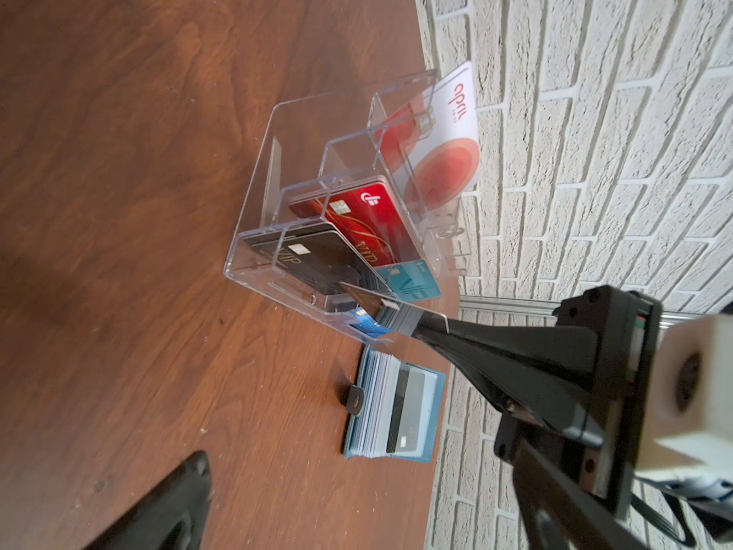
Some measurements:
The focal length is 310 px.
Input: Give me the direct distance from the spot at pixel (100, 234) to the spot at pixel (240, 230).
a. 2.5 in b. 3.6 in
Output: a.
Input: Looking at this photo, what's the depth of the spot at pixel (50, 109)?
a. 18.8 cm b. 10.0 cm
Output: b.
